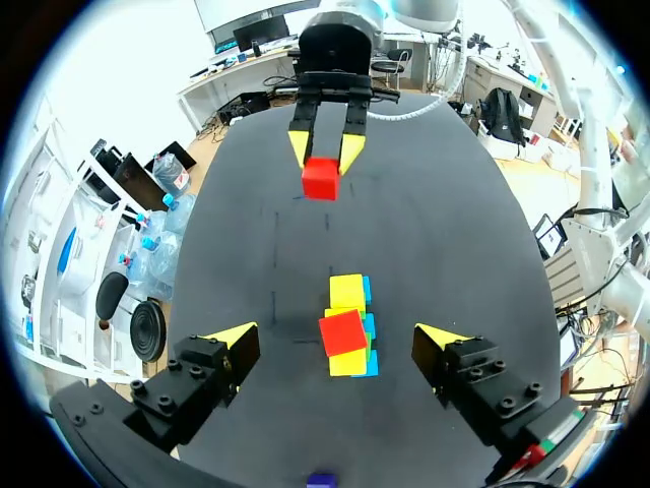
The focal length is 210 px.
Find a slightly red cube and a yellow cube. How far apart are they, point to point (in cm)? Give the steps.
Slightly red cube: at (321, 177), depth ≈ 18.2 cm
Yellow cube: at (346, 294), depth ≈ 19.0 cm
Offset in the image plane ≈ 10.7 cm
Depth offset = 19.0 − 18.2 = 0.8 cm
Distance = √(offset in the image plane² + depth offset²) = √(10.7² + 0.8²) = 10.7 cm
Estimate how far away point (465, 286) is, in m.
0.260
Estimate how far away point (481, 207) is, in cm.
31.1
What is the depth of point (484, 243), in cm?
28.3
